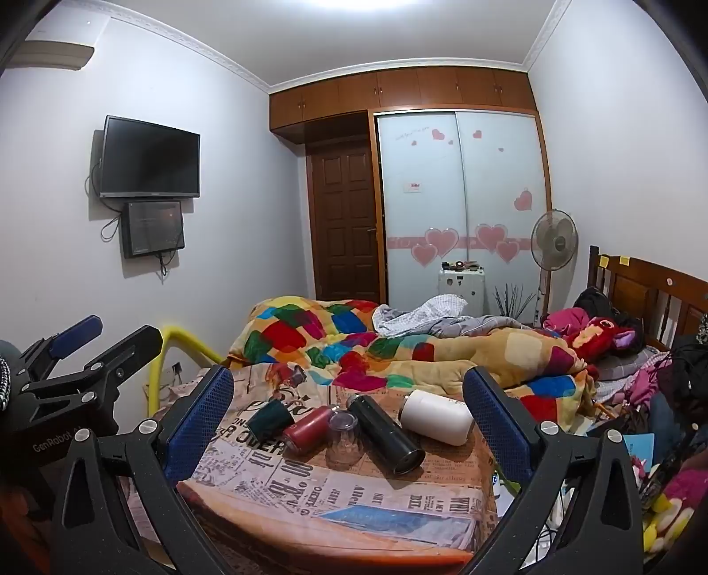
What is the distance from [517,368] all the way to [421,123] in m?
2.13

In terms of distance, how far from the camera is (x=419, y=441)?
46.1 cm

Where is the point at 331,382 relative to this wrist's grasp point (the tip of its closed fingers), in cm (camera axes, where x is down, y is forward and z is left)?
(25.9, 74.3, 4.6)

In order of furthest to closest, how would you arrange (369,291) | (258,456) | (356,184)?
(369,291)
(356,184)
(258,456)

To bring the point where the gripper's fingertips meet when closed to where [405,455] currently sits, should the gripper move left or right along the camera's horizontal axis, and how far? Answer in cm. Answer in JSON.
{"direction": "right", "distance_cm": 9.3}

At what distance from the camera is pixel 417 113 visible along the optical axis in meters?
1.96

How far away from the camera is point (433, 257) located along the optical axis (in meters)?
2.23

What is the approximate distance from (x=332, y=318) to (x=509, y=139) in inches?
82.32

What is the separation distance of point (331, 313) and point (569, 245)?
65.02 inches

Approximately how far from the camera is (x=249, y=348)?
1.03 metres

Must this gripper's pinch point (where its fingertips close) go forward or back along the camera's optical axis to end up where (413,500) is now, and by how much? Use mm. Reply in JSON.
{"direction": "forward", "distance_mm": 203}

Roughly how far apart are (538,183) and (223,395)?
8.429 ft

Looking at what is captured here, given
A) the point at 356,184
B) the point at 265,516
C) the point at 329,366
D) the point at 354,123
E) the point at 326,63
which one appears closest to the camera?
the point at 265,516

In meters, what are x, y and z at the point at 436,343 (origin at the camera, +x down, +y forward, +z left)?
(0.179, 0.930, -0.327)

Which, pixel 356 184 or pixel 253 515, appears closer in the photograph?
pixel 253 515

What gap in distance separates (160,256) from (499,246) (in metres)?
2.45

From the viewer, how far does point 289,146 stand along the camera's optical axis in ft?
8.96

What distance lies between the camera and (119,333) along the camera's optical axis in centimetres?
102.7

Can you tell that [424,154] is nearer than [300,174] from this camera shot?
Yes

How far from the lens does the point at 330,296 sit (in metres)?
3.26

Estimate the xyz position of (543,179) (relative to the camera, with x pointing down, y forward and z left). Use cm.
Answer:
(-97.1, 173.9, -169.8)

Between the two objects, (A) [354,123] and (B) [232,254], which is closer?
(B) [232,254]

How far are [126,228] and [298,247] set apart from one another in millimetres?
2130

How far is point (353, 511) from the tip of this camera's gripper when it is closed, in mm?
362

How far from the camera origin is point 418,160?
2.07 m

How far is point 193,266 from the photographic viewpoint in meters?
1.57

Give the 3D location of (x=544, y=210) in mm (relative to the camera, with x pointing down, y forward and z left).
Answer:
(-704, 1804, -1704)
